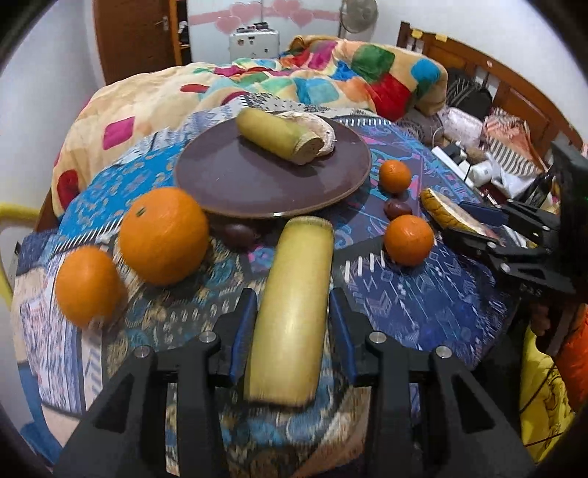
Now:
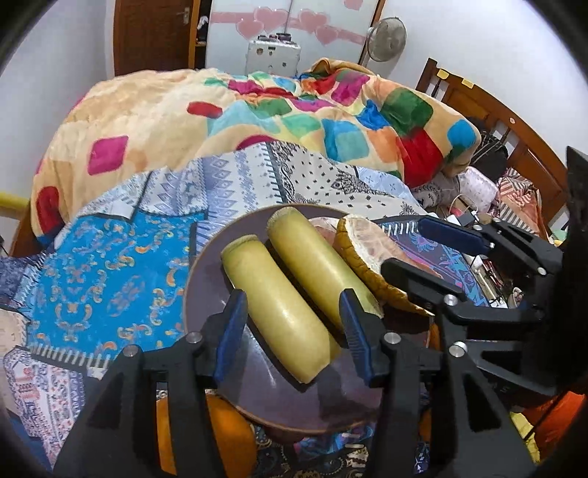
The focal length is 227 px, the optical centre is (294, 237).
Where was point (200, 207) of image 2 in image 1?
hidden
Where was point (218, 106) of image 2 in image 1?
[206, 85]
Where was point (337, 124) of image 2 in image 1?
[309, 81]
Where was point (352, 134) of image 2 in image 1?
[323, 86]
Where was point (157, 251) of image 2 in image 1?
[161, 155]
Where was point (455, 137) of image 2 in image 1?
[418, 73]
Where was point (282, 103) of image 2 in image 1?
[261, 74]
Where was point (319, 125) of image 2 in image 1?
[291, 82]
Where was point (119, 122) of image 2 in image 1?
[126, 109]
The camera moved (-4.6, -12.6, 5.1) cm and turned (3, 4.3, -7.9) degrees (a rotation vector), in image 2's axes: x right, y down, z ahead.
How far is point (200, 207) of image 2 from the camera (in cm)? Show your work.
Same point in image 1: hidden, so can't triangulate
Estimated depth ~ 31.4 cm
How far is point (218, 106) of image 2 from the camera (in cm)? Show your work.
Same point in image 1: (206, 85)
Lens distortion: too large to triangulate
Estimated depth ~ 46.4 cm
